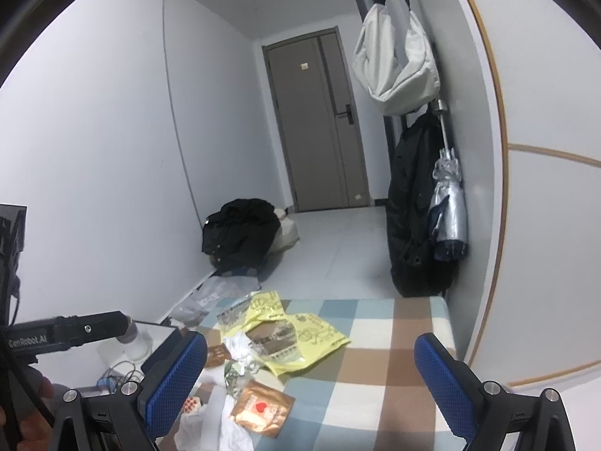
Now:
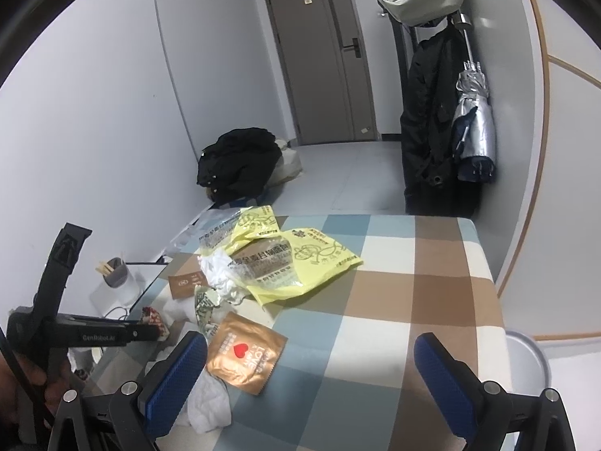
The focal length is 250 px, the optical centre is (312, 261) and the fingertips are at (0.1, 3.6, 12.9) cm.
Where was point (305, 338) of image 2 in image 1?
[308, 398]
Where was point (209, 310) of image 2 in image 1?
[235, 378]
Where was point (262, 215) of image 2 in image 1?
[270, 300]
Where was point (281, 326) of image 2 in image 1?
[289, 390]
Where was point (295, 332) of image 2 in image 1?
[300, 394]
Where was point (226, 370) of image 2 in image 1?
[250, 420]
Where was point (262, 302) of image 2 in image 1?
[277, 374]
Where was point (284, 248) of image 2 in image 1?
[290, 331]
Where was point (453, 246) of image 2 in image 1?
[424, 323]
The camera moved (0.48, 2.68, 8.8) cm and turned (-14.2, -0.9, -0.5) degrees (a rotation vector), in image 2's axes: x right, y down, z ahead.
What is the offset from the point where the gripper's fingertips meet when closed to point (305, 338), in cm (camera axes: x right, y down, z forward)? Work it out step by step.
Match in image 1: (308, 398)
Lens distortion: too large to triangulate
Depth by eye ≈ 21.5 cm
Right of the camera ≈ -0.6 cm
Down from the camera ≈ 6.9 cm
Offset = (right, down, depth) − fingertips = (-0.6, 6.9, 21.5) − (0.1, 3.6, 12.9) = (-0.7, 3.3, 8.6) cm
Would the fingertips close on that exact spot? no
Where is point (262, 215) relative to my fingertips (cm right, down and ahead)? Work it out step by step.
Match in image 1: (270, 300)
Lens distortion: too large to triangulate
Depth by eye ≈ 35.5 cm
Right of the camera ≈ -7.2 cm
Down from the camera ≈ -6.7 cm
Offset = (right, down, depth) − fingertips = (-7.2, -6.7, 35.5) − (0.1, 3.6, 12.9) = (-7.3, -10.3, 22.6) cm
Would the fingertips close on that exact spot? no
